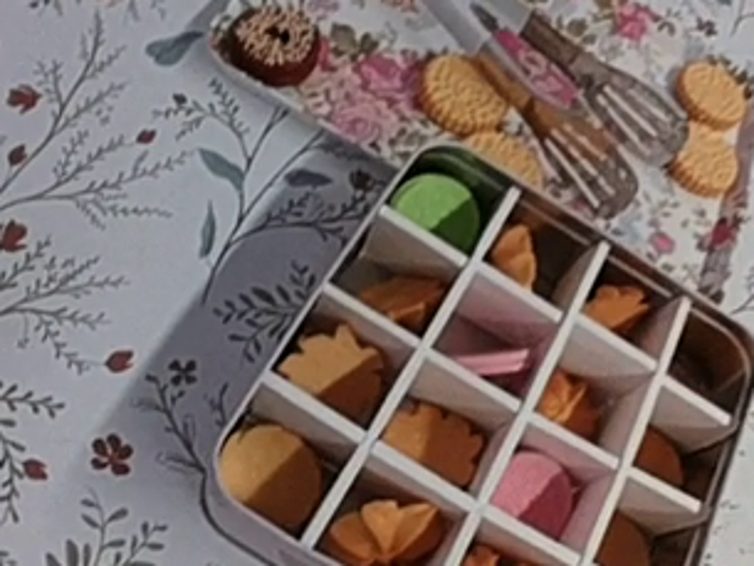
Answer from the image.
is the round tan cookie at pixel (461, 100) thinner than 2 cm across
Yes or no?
No
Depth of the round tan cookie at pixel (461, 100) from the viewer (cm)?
43.0 cm
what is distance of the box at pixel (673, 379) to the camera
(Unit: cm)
34.4 cm
